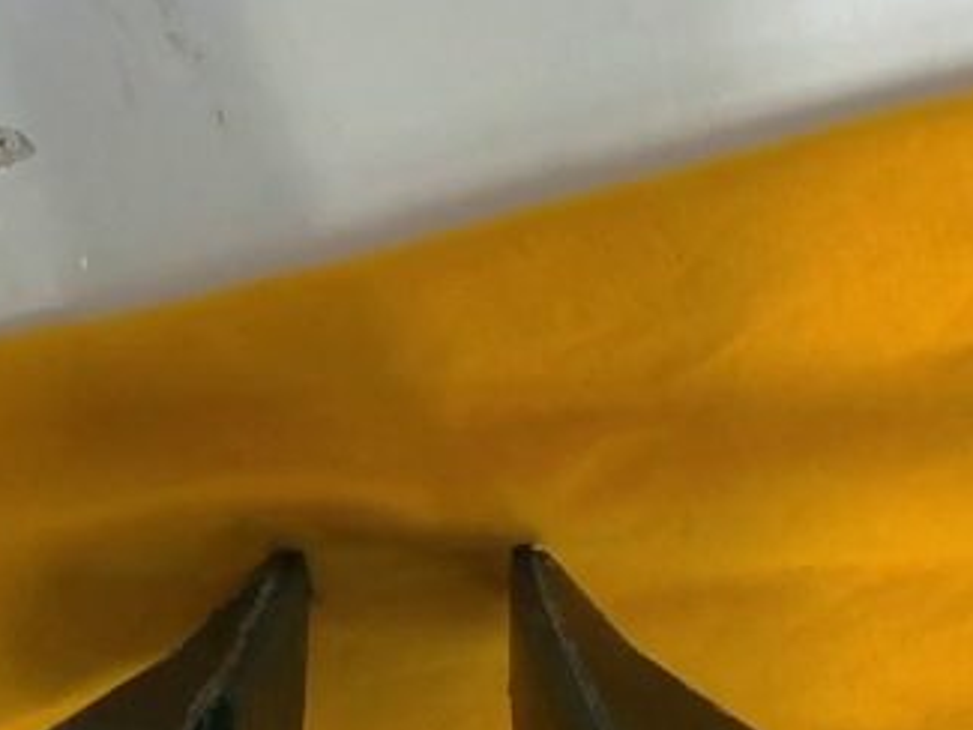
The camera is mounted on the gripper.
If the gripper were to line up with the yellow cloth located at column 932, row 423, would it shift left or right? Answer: right
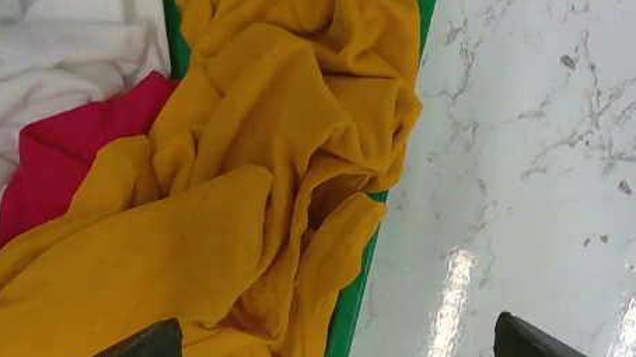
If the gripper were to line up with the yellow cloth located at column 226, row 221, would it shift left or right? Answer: left
